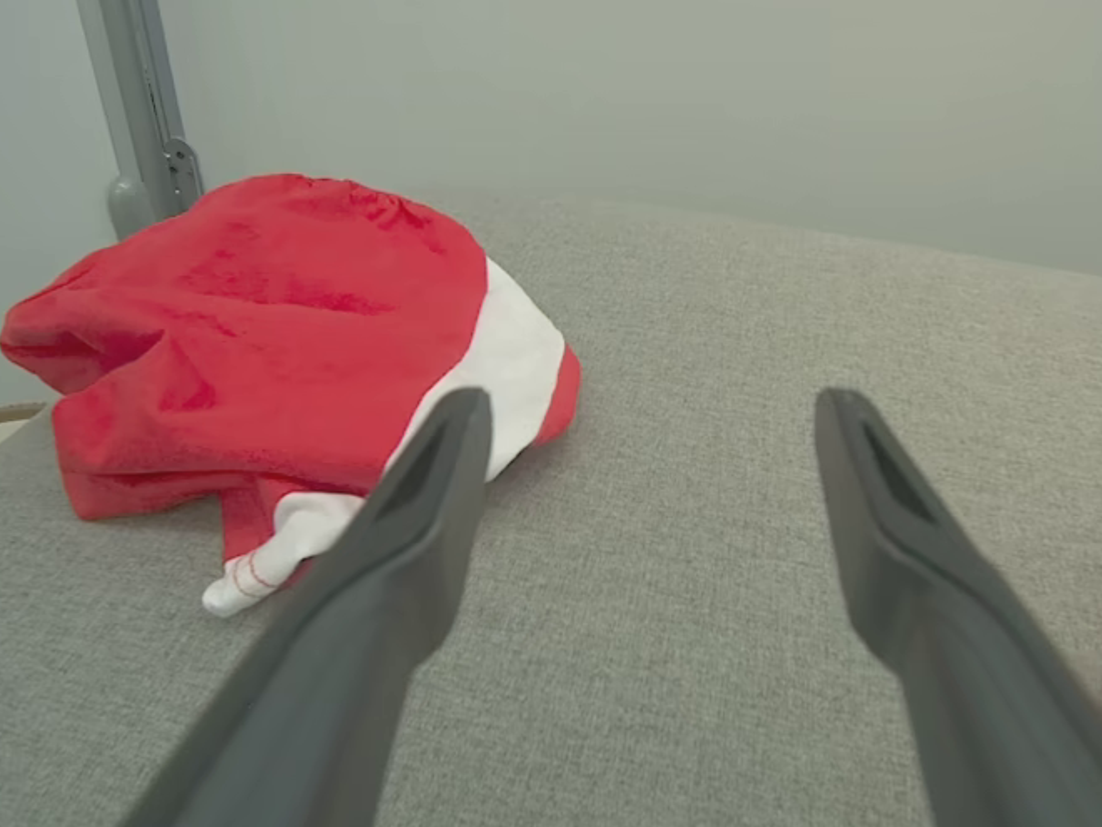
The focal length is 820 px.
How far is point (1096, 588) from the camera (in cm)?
24.8
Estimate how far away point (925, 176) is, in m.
0.73
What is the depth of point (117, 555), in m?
0.24
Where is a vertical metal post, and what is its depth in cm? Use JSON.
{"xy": [152, 192], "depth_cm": 78.3}
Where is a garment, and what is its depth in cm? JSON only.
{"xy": [249, 343], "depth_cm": 26.6}
